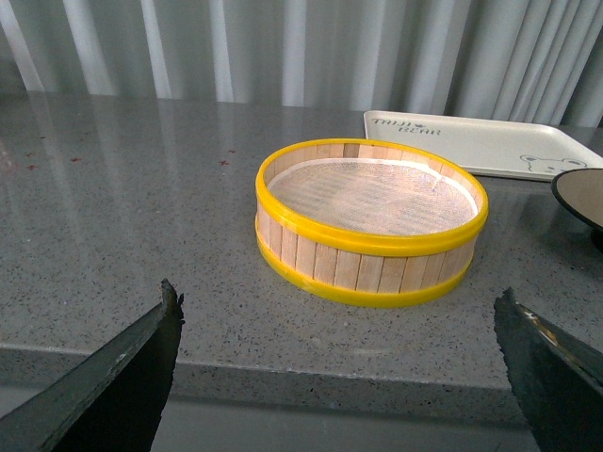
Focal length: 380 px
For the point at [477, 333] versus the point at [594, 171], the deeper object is the point at [594, 171].
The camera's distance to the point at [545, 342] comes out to 0.080 m.
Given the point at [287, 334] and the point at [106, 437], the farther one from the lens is the point at [287, 334].
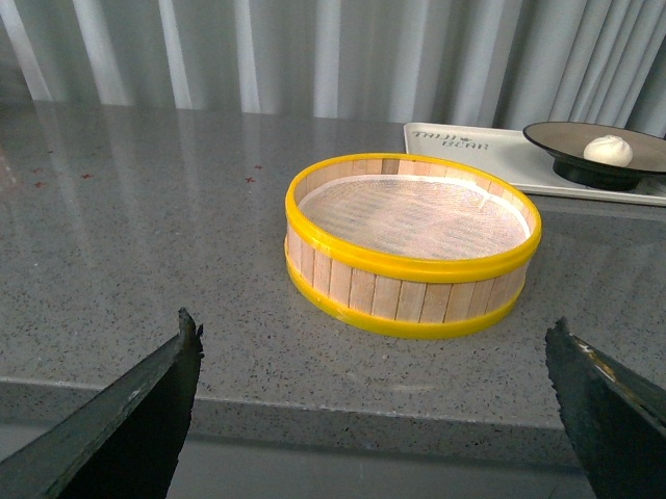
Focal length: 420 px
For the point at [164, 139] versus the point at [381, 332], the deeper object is the point at [164, 139].
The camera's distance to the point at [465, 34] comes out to 0.735 m.
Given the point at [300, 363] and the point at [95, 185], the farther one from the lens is the point at [95, 185].
